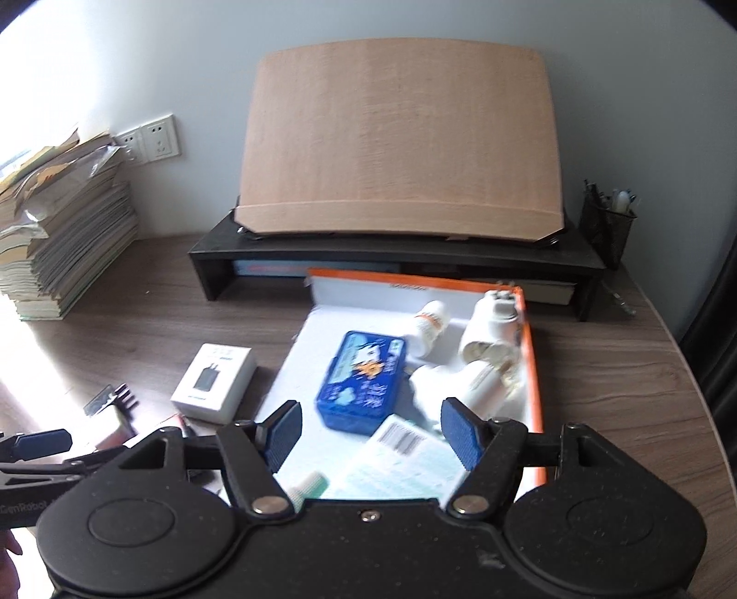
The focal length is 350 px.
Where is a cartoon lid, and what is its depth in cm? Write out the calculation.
Pixel: (362, 382)
Endpoints: (326, 374), (398, 391)
Size in the image = sqrt((398 - 326)**2 + (391 - 374)**2) = 74 px
Actual size ~ 6.1 cm
Distance from the camera = focal length * actual size / size in the image = 350 * 6.1 / 74 = 28.9 cm
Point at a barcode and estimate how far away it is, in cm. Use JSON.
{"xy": [400, 437], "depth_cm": 23.0}
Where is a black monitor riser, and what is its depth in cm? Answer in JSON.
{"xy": [395, 257], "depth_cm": 34.3}
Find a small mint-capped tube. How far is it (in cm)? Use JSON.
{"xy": [311, 485], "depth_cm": 21.2}
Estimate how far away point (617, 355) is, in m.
0.312
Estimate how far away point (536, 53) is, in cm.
30.4
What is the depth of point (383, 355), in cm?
29.0
